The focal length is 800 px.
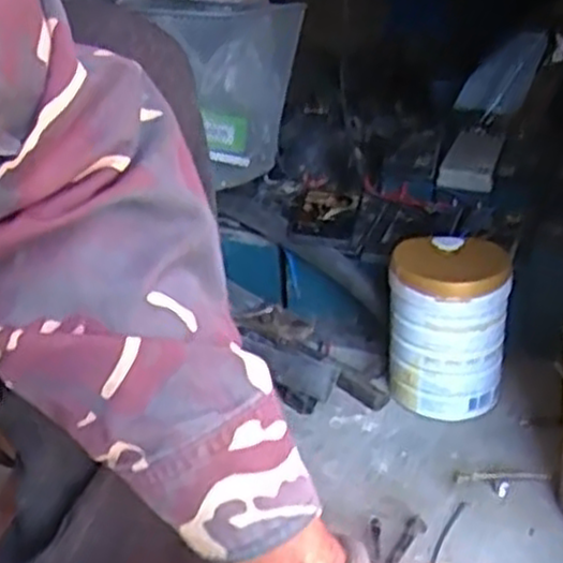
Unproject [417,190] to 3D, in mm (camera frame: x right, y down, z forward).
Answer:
(184, -124, 1090)

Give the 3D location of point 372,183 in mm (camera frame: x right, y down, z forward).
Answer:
(126, -136, 1118)

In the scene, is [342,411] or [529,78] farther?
[529,78]

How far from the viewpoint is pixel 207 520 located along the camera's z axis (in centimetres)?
35.6

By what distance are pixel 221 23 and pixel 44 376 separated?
82.7 cm

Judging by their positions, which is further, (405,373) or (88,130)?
(405,373)

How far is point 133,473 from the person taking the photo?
0.368 meters

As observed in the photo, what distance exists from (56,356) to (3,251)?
0.053 m

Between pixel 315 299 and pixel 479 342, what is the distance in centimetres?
24.5

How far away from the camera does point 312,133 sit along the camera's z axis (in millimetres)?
1269

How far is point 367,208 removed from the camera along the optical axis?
107.1 centimetres

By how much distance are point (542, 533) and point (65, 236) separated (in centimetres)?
59.0

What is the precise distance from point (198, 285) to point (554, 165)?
766mm

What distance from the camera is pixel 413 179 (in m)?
1.093

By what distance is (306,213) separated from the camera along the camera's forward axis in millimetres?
1052

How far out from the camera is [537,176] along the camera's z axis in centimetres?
104.2

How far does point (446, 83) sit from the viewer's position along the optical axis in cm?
147.3

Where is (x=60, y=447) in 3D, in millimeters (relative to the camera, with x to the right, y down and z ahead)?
(-140, 105, 512)

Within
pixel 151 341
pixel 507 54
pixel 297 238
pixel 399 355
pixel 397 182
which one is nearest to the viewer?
pixel 151 341

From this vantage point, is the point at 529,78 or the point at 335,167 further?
the point at 529,78

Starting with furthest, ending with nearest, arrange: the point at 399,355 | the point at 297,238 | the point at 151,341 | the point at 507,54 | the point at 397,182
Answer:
the point at 507,54 > the point at 397,182 > the point at 297,238 > the point at 399,355 > the point at 151,341

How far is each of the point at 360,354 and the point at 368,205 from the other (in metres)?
0.200

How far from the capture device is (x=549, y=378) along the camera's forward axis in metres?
0.960
